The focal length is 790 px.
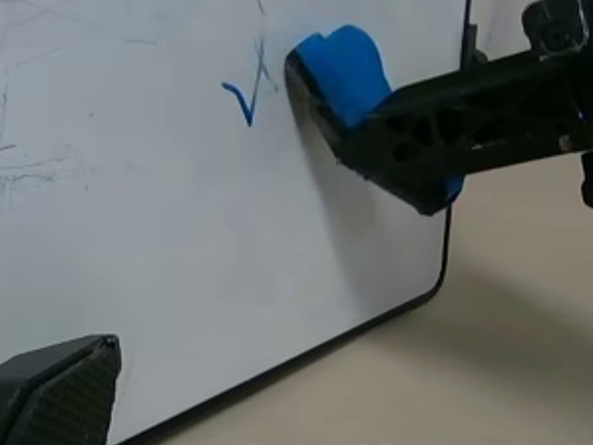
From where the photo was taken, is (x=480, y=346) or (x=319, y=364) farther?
(x=480, y=346)

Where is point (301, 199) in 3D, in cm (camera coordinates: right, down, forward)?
(0.2, -0.7, 24.7)

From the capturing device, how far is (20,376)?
79 mm

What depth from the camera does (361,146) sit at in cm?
22.9

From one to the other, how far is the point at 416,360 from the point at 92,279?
5.51 inches

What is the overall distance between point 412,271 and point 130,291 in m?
0.144

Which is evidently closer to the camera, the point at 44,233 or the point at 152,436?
the point at 44,233

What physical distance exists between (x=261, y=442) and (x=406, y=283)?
0.106m

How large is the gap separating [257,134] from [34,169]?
2.85 inches

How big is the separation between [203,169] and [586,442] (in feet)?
0.504

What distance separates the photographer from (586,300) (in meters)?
0.355

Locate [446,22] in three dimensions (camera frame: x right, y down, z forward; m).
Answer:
(0.054, -0.072, 0.289)

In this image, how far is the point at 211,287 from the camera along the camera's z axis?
0.223 metres

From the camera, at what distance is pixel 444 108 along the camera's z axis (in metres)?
0.209

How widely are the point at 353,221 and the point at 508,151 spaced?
77 mm

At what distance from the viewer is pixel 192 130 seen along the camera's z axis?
0.674 ft

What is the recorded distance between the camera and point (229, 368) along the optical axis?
0.236m

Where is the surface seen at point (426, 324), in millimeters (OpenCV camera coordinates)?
(52, 41, 312)

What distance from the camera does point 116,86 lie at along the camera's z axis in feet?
0.605

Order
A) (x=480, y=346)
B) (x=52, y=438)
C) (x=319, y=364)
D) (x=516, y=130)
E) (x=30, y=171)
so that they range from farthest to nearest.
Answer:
(x=480, y=346) > (x=319, y=364) > (x=516, y=130) > (x=30, y=171) > (x=52, y=438)

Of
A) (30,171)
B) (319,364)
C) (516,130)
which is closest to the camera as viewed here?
(30,171)

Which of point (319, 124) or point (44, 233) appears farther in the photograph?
point (319, 124)

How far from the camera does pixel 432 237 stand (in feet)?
1.049
